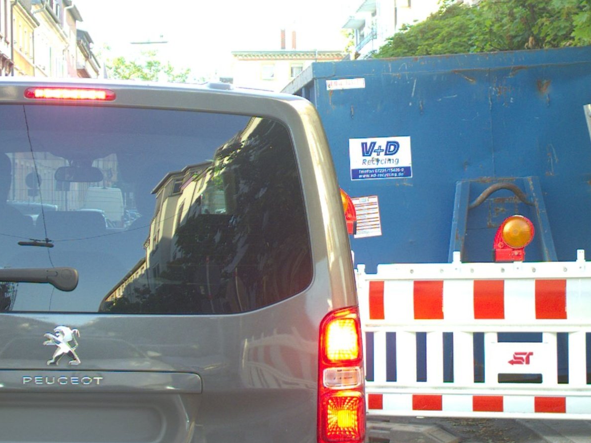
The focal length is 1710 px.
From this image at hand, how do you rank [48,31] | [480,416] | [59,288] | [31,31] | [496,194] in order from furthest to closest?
1. [48,31]
2. [31,31]
3. [496,194]
4. [480,416]
5. [59,288]

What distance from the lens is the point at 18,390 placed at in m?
4.74

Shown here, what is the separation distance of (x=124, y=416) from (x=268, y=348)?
1.48ft

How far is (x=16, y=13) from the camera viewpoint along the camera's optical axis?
219ft

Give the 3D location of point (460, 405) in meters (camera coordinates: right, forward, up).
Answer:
(1.05, 10.92, -1.17)

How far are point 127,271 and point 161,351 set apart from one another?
249 millimetres

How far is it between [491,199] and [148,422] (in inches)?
306

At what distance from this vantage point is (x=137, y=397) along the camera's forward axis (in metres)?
4.79

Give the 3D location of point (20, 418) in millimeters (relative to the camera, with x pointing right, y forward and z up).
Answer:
(-764, 4740, -543)

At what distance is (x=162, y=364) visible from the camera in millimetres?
4826

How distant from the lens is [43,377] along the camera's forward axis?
477 centimetres

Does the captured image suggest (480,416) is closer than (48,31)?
Yes

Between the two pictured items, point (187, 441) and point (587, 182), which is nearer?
point (187, 441)

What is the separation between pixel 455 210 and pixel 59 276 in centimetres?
776

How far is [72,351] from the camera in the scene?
15.1 ft

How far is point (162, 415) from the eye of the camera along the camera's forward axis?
485 centimetres

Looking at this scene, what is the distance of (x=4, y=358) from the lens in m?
4.74

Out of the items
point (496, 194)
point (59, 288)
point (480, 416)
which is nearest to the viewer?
point (59, 288)

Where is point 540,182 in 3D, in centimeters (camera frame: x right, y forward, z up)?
(178, 1245, 28)

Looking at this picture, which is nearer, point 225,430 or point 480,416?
point 225,430

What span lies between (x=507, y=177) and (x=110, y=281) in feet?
25.9

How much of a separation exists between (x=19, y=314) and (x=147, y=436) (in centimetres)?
50

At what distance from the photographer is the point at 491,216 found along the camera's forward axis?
12345 millimetres
